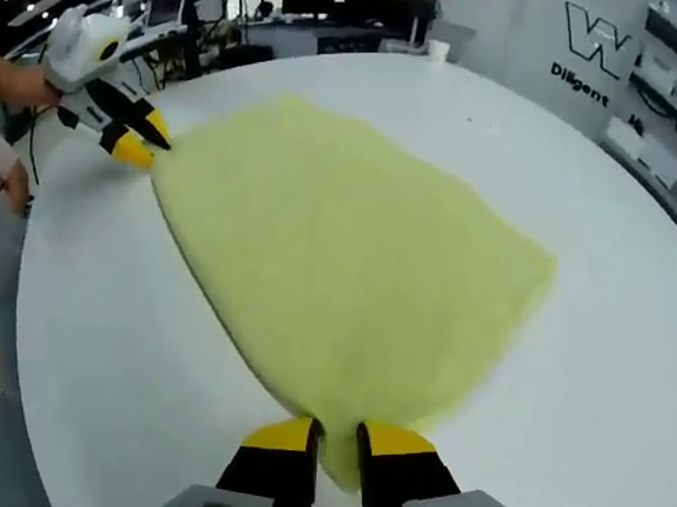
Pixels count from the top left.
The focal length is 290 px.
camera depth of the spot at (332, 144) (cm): 26.9
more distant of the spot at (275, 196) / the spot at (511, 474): spot at (275, 196)
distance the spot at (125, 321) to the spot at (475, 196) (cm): 27.7
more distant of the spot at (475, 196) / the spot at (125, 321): spot at (475, 196)
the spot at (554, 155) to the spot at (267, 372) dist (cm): 52.9
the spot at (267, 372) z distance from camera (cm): 12.6
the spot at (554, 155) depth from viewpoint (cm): 38.0
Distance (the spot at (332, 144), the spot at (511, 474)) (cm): 29.1
